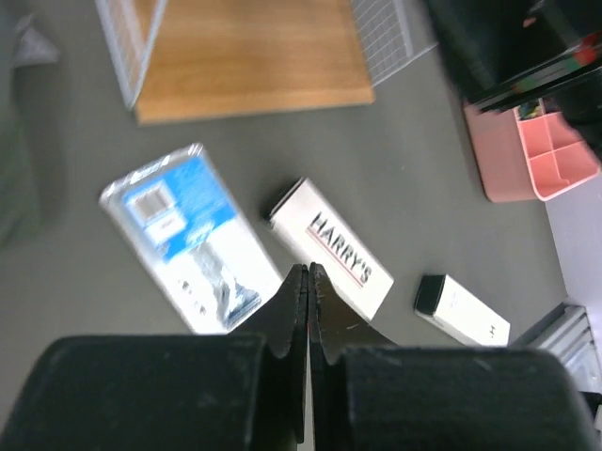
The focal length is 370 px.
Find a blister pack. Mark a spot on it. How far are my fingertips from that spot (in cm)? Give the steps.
Where the fingertips would meet: pixel (308, 273), depth ~ 14.9 cm
Blister pack: pixel (183, 239), depth ~ 33.0 cm
Forward = object depth - fingertip depth = 33.0 - 14.9 = 18.1 cm
Right of the fingertips ~ -11.1 cm
Down from the fingertips ~ -0.7 cm
Distance = sqrt(forward**2 + right**2 + down**2) = sqrt(18.1**2 + (-11.1)**2 + (-0.7)**2) = 21.2 cm
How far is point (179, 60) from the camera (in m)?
0.349
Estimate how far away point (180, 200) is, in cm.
33.1
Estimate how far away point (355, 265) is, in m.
0.408
